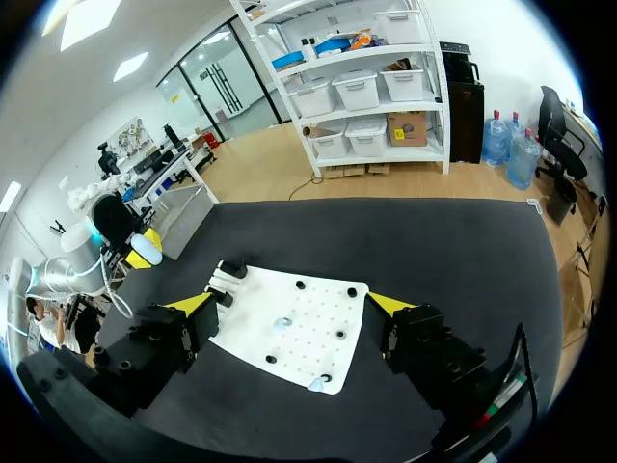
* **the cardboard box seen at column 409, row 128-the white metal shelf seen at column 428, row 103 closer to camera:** white metal shelf
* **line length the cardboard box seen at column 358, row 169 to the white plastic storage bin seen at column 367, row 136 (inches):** 13.9
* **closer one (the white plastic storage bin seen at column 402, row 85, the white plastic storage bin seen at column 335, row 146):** white plastic storage bin seen at column 402, row 85
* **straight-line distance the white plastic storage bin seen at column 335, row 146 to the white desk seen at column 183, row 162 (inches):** 57.6
